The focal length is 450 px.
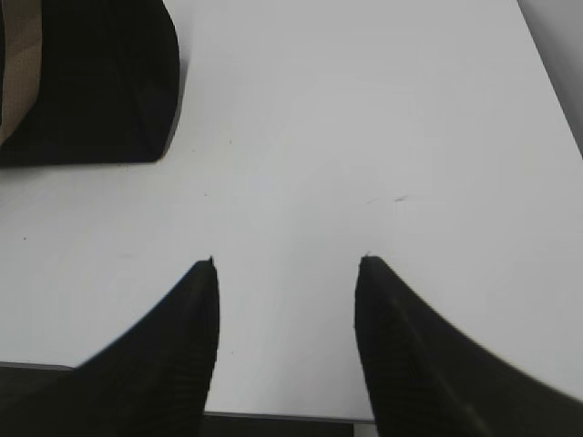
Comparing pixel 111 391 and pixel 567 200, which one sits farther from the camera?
pixel 567 200

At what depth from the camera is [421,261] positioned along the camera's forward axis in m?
0.343

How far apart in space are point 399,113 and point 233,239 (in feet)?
0.659

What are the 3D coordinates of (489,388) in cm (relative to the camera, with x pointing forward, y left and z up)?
(6.5, -2.8, -2.7)

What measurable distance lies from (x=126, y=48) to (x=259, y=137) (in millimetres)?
135

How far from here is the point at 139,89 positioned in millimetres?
351

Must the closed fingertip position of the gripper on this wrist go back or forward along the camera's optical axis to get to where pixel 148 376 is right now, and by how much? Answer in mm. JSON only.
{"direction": "back", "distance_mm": 53}

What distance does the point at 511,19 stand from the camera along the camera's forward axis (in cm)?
50.1

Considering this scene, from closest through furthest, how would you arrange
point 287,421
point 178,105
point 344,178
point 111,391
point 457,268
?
point 111,391, point 287,421, point 457,268, point 344,178, point 178,105

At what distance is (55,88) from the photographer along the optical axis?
33.7 cm

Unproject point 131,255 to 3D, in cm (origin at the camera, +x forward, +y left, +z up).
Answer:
(35.2, 12.7, -4.2)

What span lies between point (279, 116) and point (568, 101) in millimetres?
301

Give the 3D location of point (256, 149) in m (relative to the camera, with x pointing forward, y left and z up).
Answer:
(0.408, 0.034, 0.048)

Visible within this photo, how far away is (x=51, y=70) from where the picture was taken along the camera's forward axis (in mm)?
327

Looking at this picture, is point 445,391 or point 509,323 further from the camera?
point 509,323

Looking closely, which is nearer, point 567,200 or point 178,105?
point 567,200

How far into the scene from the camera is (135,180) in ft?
1.287

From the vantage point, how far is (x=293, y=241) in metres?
0.355

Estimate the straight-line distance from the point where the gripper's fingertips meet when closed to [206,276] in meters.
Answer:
0.026

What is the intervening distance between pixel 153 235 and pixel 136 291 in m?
0.048

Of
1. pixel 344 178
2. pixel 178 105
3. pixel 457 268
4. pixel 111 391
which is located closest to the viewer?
pixel 111 391

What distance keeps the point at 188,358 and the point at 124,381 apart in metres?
0.020

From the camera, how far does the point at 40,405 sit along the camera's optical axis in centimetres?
6.0

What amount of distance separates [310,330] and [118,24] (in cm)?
25.6

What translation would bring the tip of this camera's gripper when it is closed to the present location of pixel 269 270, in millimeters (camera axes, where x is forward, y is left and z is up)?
(221, 17, -27)

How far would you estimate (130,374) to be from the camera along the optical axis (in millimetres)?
69

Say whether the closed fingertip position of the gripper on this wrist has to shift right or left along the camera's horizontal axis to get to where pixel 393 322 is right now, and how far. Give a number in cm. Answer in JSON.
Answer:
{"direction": "right", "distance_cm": 2.1}
